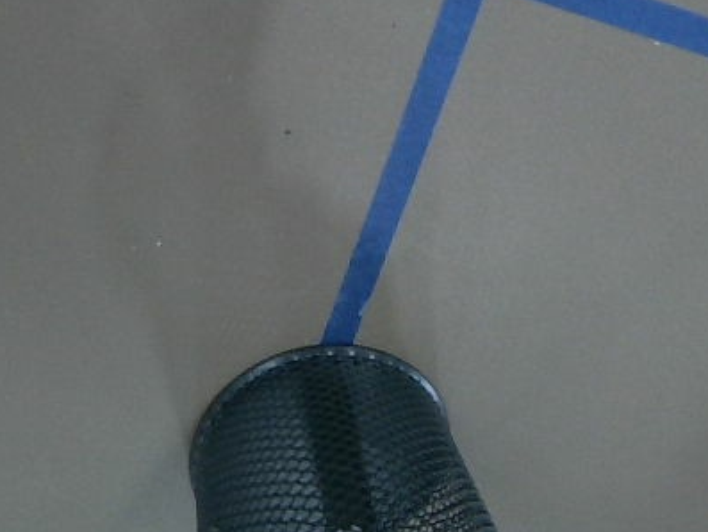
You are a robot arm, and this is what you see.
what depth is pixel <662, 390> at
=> 28.1 centimeters.
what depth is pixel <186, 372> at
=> 24.3 centimeters.
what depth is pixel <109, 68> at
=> 20.0 centimeters.
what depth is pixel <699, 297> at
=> 26.7 centimeters.
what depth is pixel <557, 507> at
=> 29.6 centimeters.
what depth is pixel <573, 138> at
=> 23.3 centimeters.
